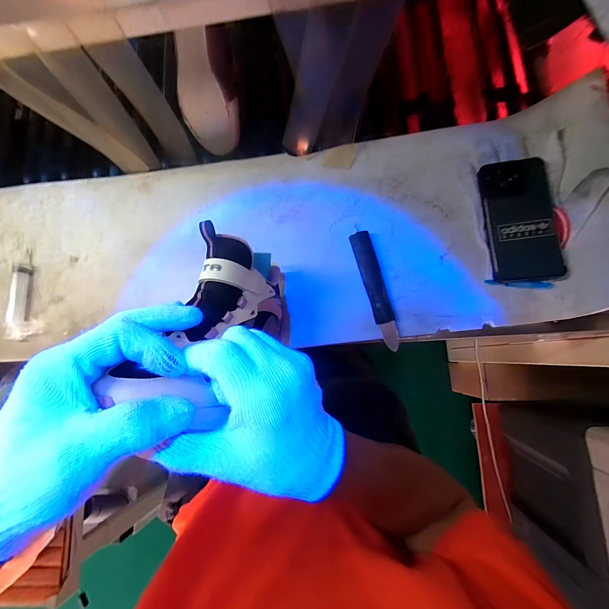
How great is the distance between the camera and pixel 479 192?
16.32 inches

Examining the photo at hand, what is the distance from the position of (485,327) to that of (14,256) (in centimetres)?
73.9

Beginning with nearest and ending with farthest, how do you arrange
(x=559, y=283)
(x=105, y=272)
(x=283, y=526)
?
1. (x=283, y=526)
2. (x=559, y=283)
3. (x=105, y=272)

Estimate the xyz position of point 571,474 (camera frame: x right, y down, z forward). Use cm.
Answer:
(56.2, 35.9, 63.0)

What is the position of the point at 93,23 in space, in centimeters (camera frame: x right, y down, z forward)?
(-20.3, -27.0, 28.7)

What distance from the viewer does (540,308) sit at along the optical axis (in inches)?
15.28

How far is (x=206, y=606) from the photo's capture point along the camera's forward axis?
24.8cm

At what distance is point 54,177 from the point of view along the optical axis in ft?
1.865

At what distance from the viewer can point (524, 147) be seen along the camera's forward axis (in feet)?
1.368

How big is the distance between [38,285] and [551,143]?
78.5 cm

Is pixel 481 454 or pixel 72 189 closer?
pixel 72 189

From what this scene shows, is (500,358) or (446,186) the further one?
(500,358)

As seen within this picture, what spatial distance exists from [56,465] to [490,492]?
1.084m

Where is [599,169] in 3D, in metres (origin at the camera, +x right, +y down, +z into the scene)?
(0.360, -0.165, 0.366)

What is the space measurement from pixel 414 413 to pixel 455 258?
895mm

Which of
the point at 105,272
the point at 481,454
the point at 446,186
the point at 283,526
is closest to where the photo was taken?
the point at 283,526

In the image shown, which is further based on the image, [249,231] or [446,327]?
[249,231]

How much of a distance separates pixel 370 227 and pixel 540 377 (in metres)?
0.570

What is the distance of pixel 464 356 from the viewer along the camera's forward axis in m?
0.921

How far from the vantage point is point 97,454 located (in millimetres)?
163

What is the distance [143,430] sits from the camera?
17.5 centimetres

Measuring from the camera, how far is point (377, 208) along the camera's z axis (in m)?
0.435

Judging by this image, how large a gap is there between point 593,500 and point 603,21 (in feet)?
2.460
